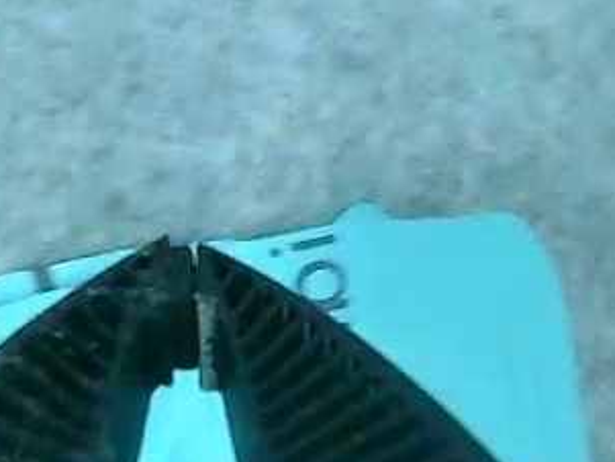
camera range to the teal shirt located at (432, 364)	8.9in
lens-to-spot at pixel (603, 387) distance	10.8in
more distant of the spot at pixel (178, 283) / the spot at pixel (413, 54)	the spot at pixel (413, 54)
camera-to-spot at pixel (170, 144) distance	9.4in
